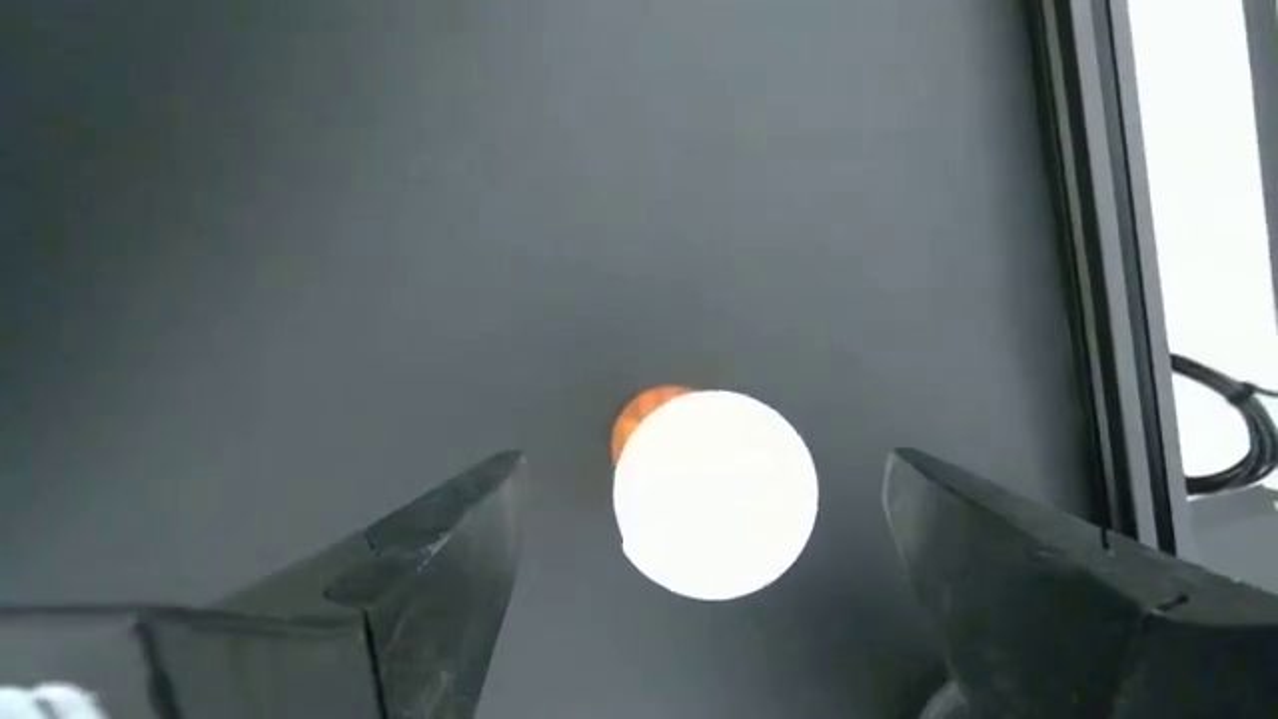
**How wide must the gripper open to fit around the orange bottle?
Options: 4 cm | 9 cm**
4 cm

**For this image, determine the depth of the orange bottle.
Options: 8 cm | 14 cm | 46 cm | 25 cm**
14 cm

